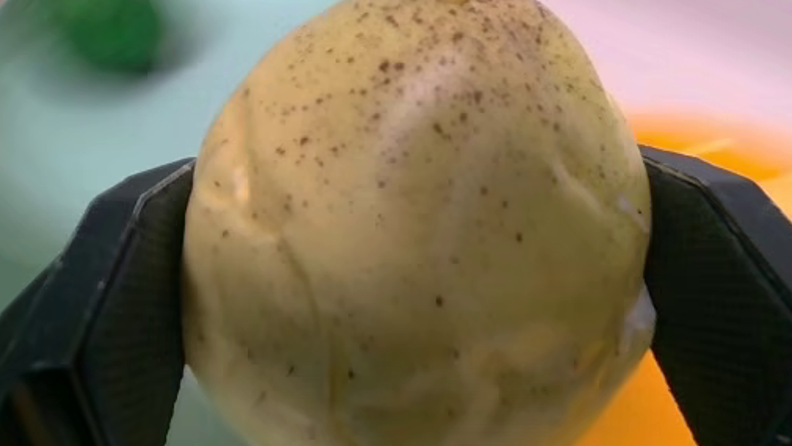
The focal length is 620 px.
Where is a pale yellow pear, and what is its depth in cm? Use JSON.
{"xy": [417, 242], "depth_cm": 6.6}
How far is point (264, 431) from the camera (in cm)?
7.6
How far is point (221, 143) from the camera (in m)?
0.080
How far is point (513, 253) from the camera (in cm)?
6.8
